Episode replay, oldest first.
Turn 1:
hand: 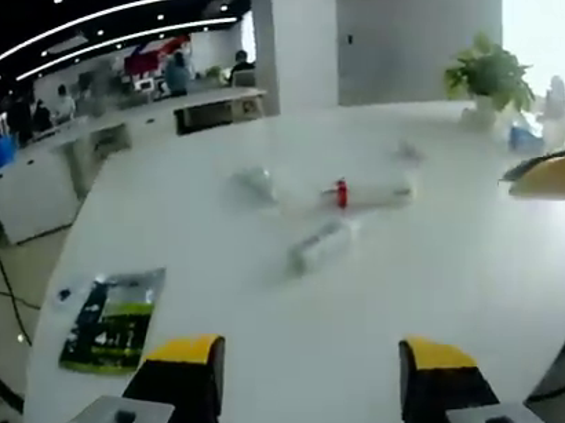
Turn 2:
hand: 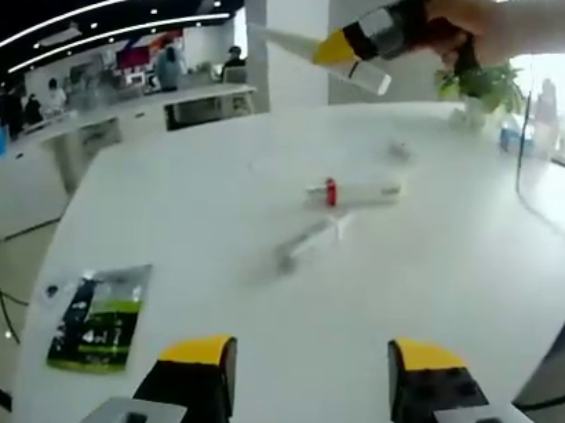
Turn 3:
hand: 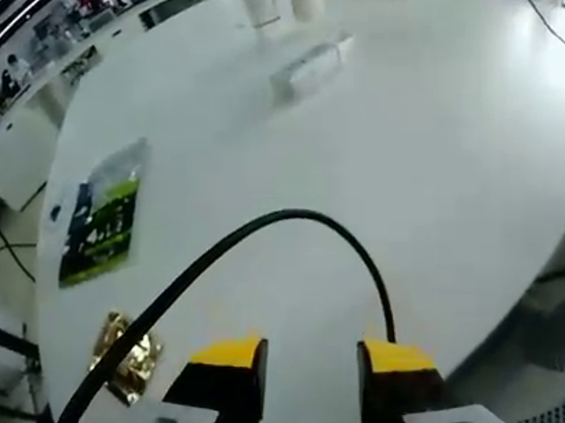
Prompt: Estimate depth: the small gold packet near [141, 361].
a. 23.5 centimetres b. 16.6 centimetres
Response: b.

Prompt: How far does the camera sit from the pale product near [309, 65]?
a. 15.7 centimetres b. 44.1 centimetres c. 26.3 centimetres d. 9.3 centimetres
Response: c.

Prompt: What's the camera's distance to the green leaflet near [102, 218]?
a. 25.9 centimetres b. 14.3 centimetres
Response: a.

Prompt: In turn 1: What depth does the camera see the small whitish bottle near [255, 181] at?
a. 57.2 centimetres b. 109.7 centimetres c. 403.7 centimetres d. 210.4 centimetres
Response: a.

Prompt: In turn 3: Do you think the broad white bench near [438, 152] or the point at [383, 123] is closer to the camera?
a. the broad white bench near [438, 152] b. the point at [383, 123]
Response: a.

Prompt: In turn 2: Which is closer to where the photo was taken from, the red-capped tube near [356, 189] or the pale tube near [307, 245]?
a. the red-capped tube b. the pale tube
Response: b.

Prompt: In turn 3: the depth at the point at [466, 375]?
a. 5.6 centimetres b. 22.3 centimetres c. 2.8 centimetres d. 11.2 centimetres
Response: d.

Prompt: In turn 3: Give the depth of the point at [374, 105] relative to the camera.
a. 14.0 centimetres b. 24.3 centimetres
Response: b.

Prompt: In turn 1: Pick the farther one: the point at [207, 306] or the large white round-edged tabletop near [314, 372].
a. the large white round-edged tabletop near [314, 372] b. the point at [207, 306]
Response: b.

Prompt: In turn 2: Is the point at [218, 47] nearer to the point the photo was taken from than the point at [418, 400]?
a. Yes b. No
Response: b.

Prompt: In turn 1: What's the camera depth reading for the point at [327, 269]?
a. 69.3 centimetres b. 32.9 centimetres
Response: b.

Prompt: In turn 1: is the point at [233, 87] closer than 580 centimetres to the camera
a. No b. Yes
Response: b.

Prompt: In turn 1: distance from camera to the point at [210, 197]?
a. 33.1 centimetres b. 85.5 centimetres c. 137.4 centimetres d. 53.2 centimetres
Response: d.

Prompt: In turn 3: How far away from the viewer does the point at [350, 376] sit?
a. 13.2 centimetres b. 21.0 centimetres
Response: a.

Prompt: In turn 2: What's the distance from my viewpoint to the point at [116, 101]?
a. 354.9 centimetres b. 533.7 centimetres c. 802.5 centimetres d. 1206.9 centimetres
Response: a.

